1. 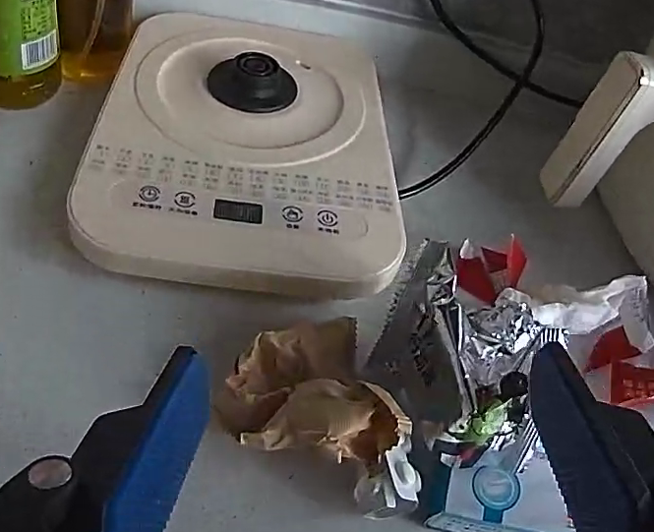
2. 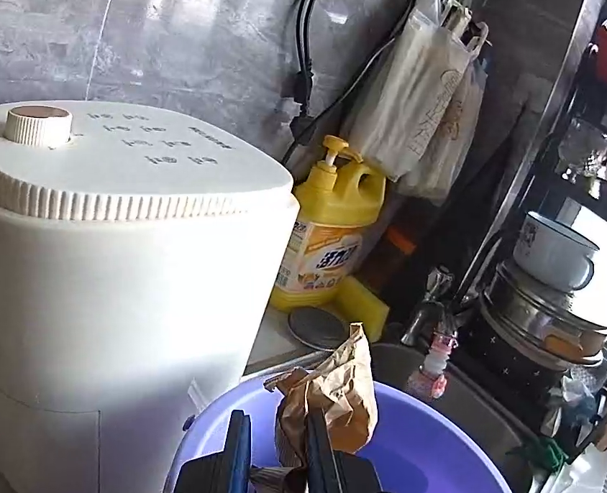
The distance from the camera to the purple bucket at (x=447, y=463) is 245 mm.
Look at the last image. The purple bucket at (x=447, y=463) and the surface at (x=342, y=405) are 170 mm apart.
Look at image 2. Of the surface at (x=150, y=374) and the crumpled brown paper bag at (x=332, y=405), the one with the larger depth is the surface at (x=150, y=374).
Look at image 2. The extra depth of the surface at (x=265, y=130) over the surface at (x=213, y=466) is 421 mm.
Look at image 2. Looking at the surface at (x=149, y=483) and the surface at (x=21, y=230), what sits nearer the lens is the surface at (x=21, y=230).
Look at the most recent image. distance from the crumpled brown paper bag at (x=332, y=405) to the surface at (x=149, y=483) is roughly 228 mm
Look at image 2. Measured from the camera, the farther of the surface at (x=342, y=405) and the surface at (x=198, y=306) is the surface at (x=198, y=306).
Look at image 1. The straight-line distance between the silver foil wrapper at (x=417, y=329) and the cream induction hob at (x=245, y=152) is 143 mm.
